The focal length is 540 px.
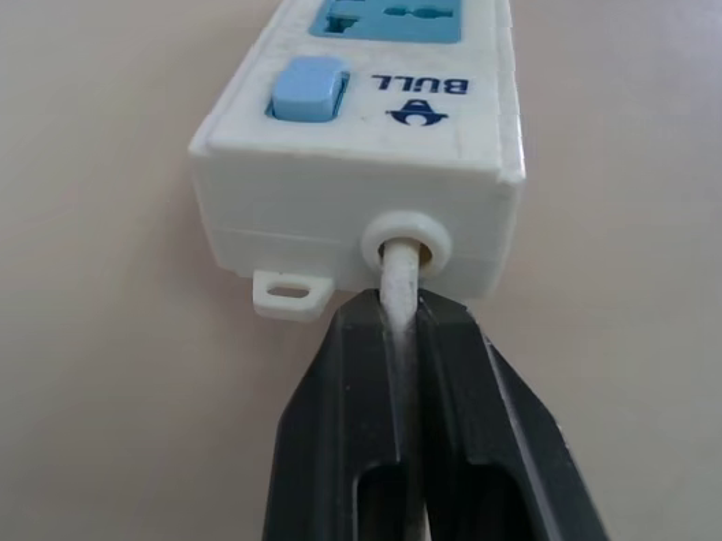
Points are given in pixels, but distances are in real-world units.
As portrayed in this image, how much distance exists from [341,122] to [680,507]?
0.338ft

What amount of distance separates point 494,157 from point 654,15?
0.19 m

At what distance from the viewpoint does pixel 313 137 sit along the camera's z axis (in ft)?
0.31

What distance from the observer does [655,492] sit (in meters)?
0.11

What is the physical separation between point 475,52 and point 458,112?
2.5 centimetres

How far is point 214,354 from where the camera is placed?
123 millimetres

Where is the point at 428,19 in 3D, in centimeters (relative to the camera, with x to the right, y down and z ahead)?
(1.6, -5.9, 12.6)

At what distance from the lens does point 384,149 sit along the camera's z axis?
0.305 feet

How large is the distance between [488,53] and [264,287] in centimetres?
6.9

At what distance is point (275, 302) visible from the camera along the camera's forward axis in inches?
4.21

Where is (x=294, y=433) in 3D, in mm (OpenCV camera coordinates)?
(-8, 20, 64)

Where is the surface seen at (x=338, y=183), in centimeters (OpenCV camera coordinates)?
(-0.4, -1.5, 9.6)

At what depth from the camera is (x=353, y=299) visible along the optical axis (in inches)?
3.69

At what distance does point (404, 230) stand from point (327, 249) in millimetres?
17

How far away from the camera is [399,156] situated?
0.302 feet

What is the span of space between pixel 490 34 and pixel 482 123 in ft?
0.12

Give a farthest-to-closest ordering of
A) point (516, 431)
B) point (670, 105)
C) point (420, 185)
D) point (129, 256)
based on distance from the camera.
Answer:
point (670, 105) → point (129, 256) → point (420, 185) → point (516, 431)

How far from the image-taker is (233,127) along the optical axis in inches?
3.86

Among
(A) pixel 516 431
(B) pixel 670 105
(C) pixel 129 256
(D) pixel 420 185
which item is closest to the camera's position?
(A) pixel 516 431

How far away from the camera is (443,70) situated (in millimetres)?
111

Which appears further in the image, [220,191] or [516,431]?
[220,191]

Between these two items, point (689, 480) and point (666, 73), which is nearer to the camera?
point (689, 480)

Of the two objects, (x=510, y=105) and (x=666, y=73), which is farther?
(x=666, y=73)
